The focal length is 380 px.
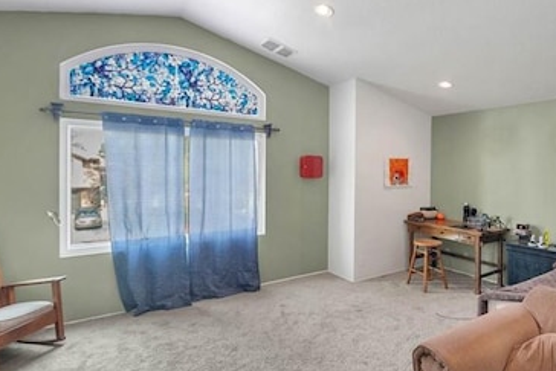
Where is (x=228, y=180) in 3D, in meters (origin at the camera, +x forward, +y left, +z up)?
(4.39, 0.50, 0.06)

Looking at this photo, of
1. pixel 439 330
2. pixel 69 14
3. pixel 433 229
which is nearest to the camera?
pixel 439 330

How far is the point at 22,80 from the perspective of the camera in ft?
11.8

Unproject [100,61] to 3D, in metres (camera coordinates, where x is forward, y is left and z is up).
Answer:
(3.92, 1.66, 1.20)

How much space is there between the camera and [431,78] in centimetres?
404

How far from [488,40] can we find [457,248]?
296 cm

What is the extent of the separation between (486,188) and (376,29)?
8.75 feet

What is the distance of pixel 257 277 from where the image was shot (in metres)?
4.49

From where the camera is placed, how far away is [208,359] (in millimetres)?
2985

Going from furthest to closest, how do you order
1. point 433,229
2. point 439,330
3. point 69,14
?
point 433,229 → point 69,14 → point 439,330

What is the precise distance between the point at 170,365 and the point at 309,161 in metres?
2.72

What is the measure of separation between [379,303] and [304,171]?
1.81 m

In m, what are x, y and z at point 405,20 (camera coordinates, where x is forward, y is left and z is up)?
(3.04, -1.10, 1.41)

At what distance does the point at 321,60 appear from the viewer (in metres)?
4.24

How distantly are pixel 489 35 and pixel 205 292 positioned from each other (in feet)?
12.3

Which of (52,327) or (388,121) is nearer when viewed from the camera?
(52,327)

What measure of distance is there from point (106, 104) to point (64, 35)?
2.21ft

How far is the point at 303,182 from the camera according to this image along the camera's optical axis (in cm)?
489

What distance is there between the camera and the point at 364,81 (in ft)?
15.0

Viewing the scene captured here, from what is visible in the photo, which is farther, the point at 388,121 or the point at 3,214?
the point at 388,121

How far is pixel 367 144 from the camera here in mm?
4678

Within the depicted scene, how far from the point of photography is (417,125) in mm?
5171
